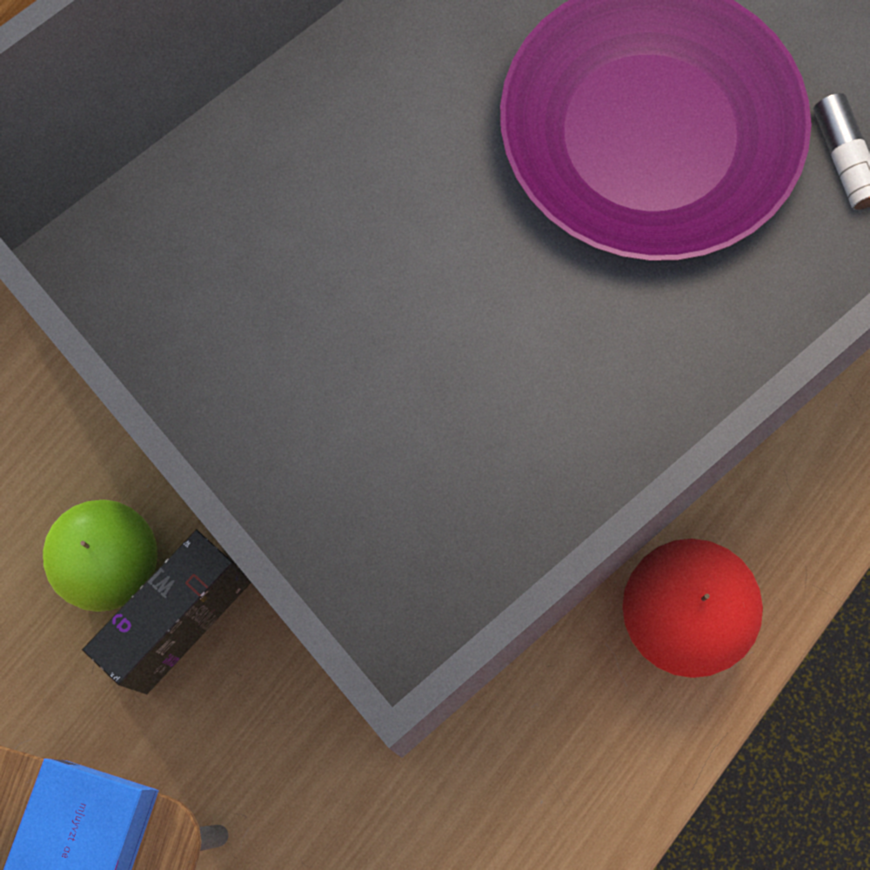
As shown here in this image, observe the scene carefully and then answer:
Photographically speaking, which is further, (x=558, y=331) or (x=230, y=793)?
(x=558, y=331)

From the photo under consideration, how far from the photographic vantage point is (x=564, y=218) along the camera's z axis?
2.672 ft

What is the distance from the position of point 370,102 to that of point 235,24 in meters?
0.098

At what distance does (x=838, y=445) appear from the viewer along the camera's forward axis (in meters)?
0.803

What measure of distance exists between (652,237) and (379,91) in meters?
0.197

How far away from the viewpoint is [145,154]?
2.798 ft

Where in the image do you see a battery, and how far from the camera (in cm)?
[846,147], 82.7 cm

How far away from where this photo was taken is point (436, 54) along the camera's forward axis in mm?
868

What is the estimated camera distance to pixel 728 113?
0.851 m

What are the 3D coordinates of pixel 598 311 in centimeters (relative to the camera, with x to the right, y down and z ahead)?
(9.9, -7.5, 82.3)

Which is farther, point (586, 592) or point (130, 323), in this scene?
point (130, 323)

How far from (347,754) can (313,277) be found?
0.934 ft

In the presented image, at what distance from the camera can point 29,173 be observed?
78.5 centimetres

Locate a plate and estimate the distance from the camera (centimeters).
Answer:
(655,123), 85.0 centimeters

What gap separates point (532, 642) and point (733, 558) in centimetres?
12.2

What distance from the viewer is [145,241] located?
838 millimetres

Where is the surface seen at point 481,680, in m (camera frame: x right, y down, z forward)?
(0.024, 0.126, 0.700)

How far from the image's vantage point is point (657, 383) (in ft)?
2.661
